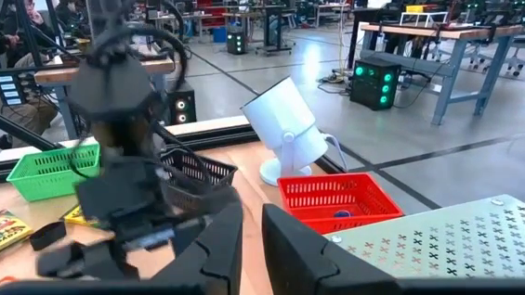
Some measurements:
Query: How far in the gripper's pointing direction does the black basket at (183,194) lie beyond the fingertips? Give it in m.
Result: 0.34 m
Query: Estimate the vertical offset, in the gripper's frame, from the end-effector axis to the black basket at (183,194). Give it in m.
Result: down by 0.16 m
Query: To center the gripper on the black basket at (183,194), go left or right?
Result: left
